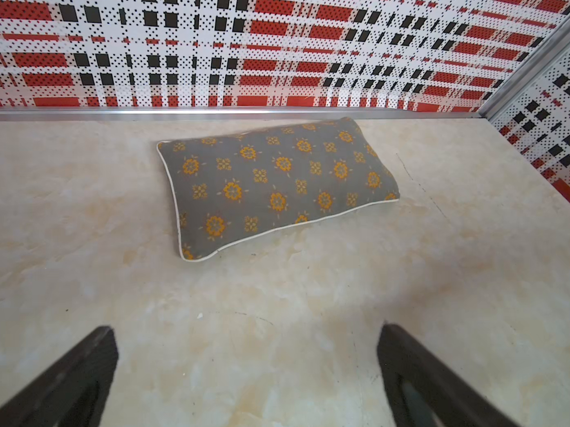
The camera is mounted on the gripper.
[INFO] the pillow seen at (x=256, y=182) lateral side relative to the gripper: Right
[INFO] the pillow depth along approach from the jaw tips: 10.6 inches
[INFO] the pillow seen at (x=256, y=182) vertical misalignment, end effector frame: 3.0 inches down
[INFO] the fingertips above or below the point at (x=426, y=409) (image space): Above
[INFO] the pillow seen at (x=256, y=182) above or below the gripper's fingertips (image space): Above
